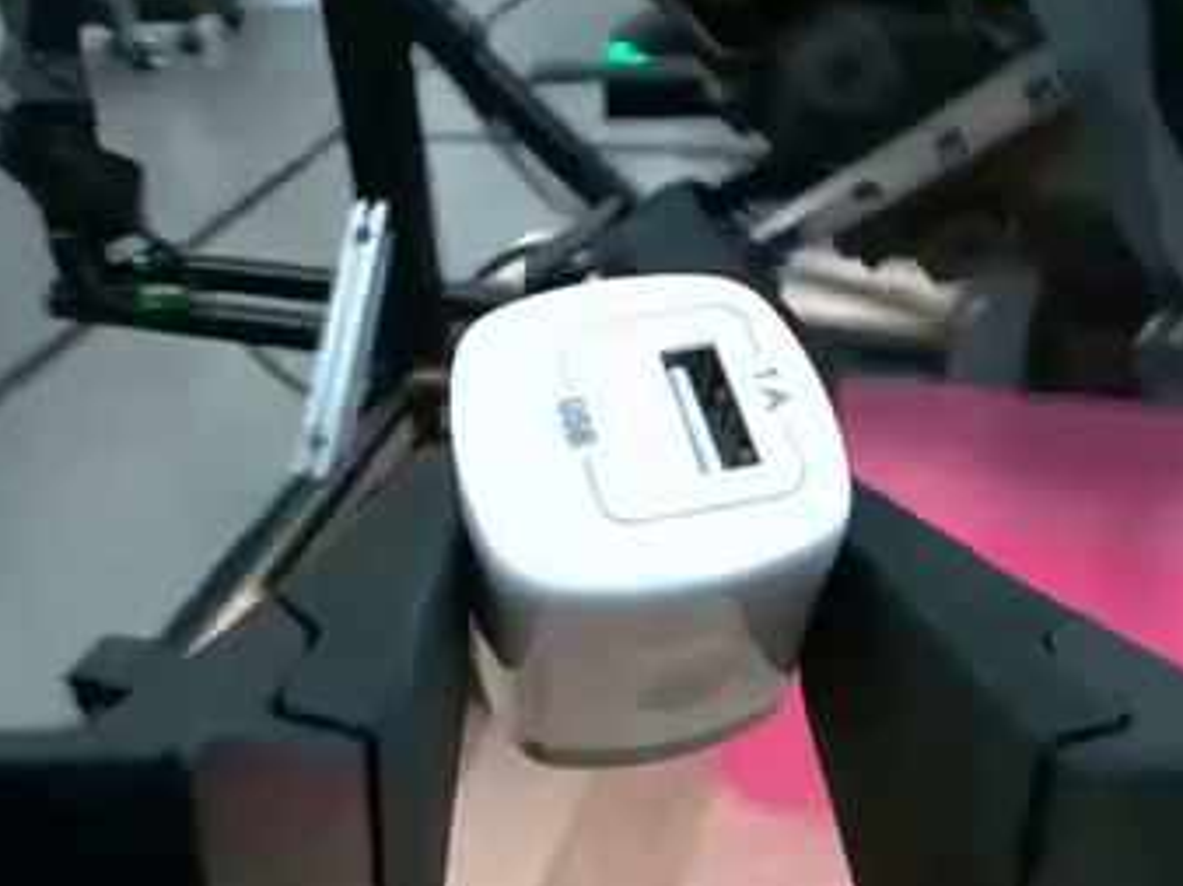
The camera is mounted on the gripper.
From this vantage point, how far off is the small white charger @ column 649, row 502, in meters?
About 0.085 m
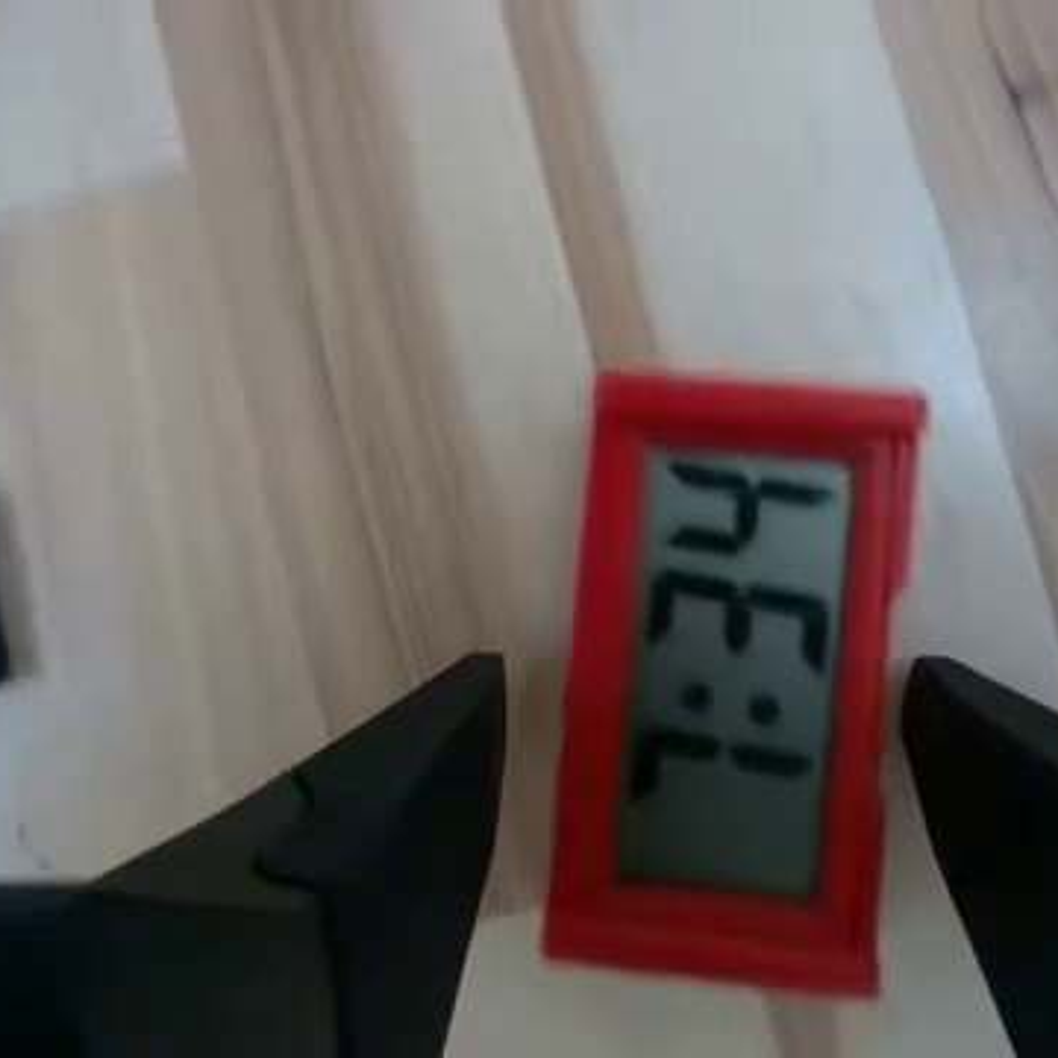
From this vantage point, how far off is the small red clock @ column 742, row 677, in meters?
About 0.099 m
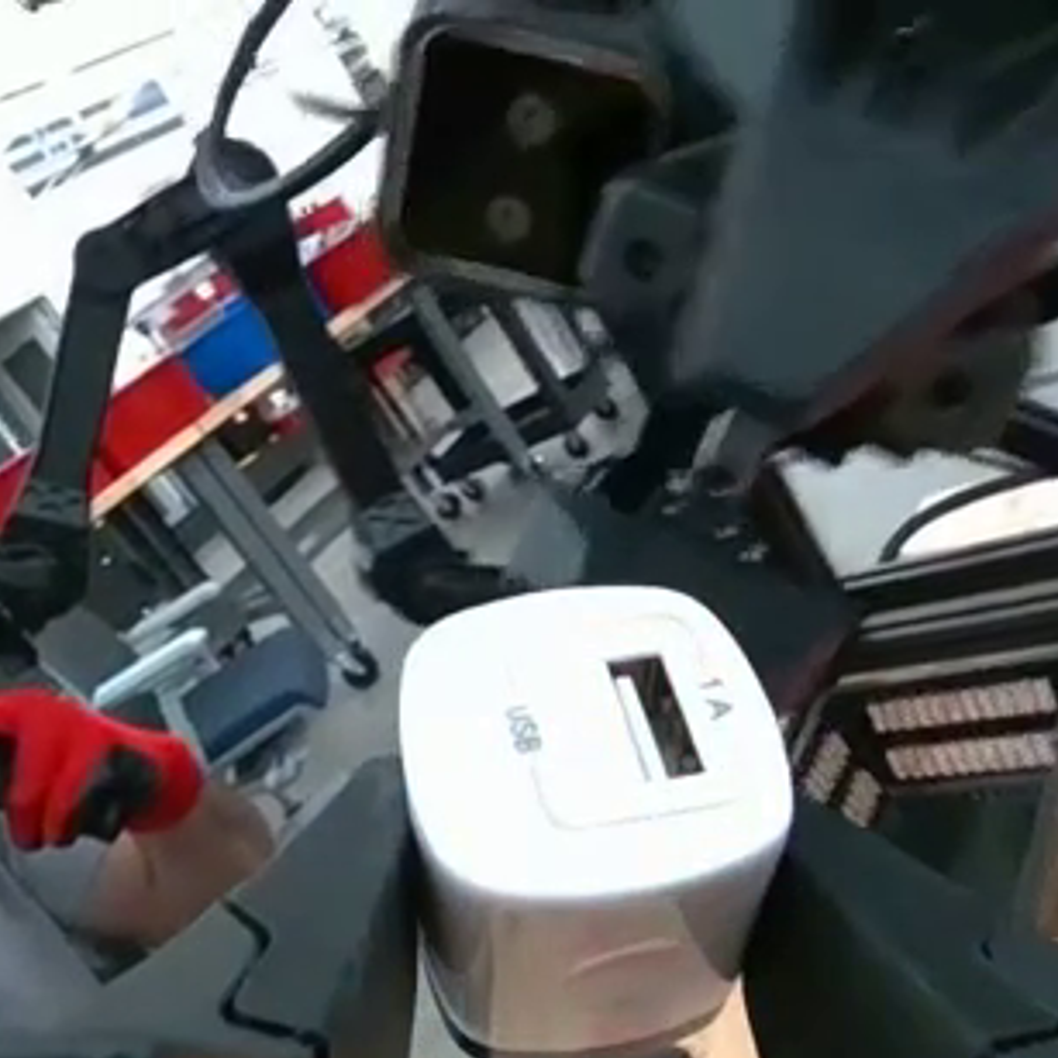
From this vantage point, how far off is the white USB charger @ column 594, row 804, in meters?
About 0.083 m
